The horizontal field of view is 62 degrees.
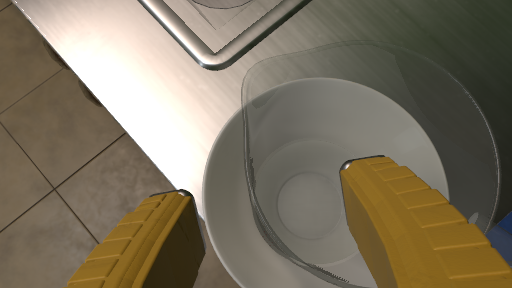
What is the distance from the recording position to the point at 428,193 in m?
0.120

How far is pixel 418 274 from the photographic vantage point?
89mm

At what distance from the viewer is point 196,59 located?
398 mm

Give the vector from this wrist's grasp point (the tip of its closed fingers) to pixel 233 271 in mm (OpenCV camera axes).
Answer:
(-20, 56, 111)

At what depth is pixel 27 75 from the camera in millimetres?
1354

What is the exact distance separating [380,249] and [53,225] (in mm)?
1293

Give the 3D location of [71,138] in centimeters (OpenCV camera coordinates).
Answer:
(-55.9, -1.7, 130.5)

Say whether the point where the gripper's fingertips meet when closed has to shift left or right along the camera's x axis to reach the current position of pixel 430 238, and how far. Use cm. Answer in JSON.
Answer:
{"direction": "right", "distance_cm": 3.4}

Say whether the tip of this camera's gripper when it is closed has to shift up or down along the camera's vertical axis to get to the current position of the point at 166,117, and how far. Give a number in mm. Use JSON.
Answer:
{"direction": "up", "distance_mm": 50}

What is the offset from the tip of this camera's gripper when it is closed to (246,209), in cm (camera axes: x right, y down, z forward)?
(-1.3, 2.3, 16.1)

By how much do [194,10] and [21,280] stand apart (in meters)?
1.096

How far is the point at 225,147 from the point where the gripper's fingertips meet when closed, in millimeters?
146

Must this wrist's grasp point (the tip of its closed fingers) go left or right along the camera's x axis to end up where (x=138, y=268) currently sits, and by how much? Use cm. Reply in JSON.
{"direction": "left", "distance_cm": 3.8}

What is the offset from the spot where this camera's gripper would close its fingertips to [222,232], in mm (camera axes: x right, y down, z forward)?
(-28, 34, 126)

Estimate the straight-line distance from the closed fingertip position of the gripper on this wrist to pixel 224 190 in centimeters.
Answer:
14.5

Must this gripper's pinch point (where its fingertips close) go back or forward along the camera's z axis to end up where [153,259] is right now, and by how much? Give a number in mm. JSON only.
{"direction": "back", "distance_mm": 45}

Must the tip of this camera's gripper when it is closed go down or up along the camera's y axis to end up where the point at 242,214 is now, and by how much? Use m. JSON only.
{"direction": "down", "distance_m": 0.026}

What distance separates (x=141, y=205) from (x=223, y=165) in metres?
0.149

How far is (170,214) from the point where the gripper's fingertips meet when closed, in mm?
40

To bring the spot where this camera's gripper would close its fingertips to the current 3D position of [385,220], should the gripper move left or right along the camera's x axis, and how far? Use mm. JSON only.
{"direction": "right", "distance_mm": 29}
